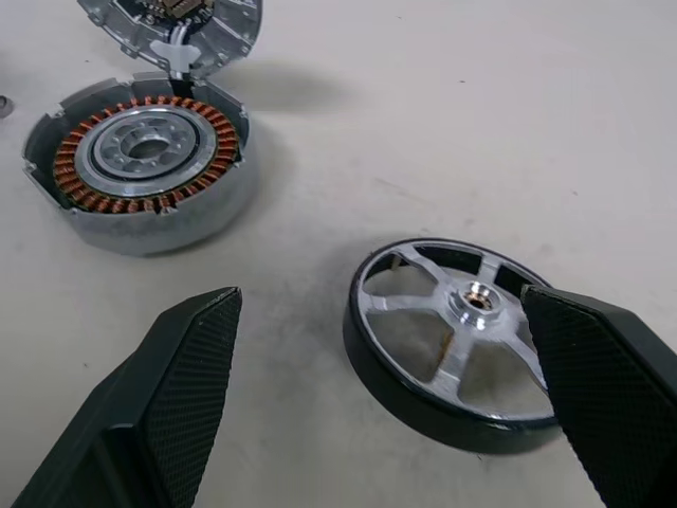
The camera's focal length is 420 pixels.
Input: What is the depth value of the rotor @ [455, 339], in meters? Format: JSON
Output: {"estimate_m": 0.129}
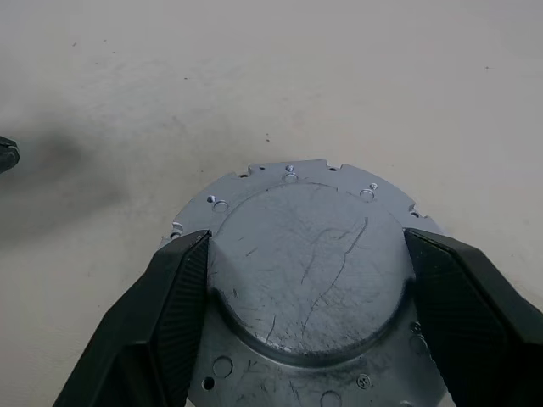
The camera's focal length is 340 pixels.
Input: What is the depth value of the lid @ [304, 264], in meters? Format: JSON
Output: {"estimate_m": 0.092}
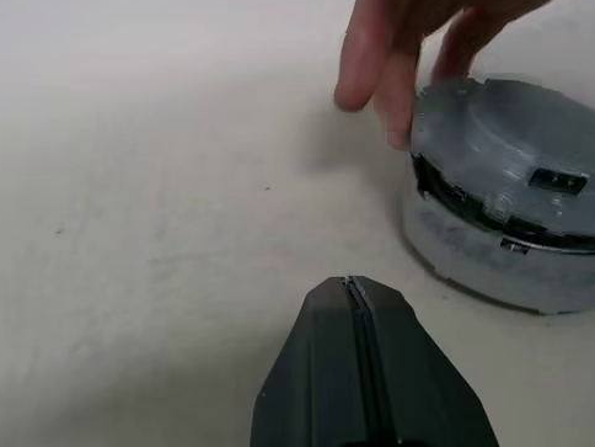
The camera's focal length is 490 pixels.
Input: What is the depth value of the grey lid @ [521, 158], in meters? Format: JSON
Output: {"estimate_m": 0.145}
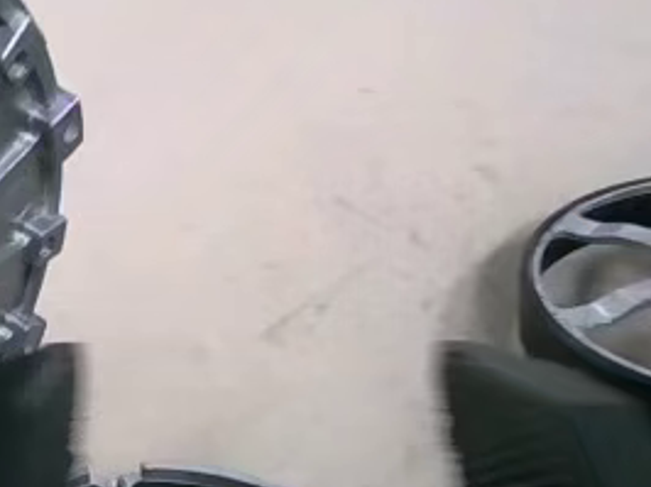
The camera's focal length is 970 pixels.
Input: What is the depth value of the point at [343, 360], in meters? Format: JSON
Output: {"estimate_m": 0.201}
